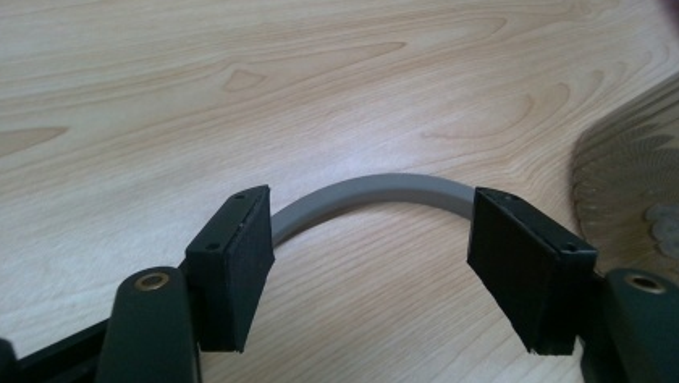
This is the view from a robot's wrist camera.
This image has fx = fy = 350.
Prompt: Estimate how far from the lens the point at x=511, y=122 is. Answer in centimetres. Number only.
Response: 21.7

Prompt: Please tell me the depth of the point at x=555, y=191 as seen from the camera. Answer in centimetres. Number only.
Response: 20.8

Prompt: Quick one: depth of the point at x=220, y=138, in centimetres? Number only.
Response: 15.3

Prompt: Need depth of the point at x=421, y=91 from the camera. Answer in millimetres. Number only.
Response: 201

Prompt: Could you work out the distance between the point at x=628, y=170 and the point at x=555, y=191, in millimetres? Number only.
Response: 36

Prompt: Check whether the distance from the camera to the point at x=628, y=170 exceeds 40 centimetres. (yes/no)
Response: No

